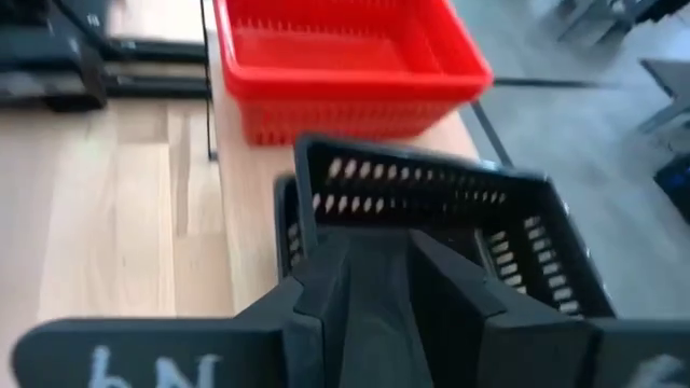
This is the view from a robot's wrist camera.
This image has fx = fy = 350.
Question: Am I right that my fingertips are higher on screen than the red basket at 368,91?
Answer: no

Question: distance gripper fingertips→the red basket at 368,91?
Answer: approx. 0.118 meters

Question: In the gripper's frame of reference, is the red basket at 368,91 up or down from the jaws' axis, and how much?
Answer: 0.042 meters up

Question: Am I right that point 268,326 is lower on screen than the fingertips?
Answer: yes

